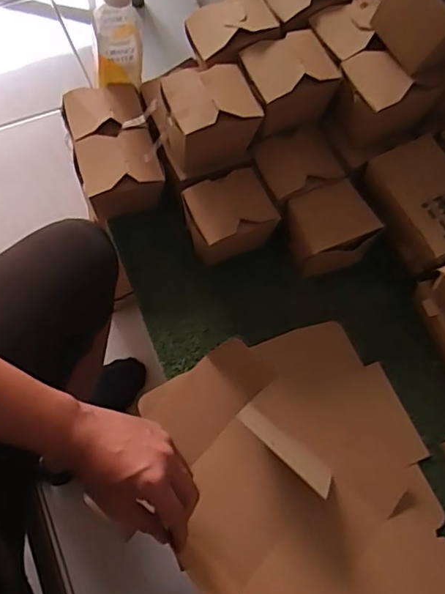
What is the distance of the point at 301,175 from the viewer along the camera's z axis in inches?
25.99

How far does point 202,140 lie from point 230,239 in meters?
0.12

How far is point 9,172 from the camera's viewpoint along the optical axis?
4.085 feet

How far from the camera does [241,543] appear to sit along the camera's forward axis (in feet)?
1.88

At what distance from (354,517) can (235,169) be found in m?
0.43

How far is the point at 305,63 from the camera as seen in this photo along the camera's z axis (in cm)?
61.7

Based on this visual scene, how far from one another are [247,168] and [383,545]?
18.05 inches

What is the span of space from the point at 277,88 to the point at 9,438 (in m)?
0.47

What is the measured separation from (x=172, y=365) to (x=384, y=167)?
1.154ft

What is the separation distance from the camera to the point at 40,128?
4.207 feet

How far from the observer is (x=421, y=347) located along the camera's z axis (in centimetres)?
69.6

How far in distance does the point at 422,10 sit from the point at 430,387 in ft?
1.40

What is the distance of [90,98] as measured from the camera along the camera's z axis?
0.67m

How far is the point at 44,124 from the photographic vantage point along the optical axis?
1.28 metres

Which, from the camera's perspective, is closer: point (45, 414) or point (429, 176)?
point (45, 414)

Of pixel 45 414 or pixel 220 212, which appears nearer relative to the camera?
pixel 45 414

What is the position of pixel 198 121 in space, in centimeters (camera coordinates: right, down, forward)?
(-2.7, -19.0, 57.5)

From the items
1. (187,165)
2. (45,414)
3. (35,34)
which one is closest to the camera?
(45,414)

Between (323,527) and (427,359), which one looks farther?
(427,359)

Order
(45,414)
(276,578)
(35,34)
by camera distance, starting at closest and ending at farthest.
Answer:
(45,414), (276,578), (35,34)

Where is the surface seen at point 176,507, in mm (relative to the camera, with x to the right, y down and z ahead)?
(-43, 195, 494)

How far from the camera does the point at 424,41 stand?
579 mm

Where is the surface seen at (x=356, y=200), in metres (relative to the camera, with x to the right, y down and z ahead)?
(0.161, -0.118, 0.658)
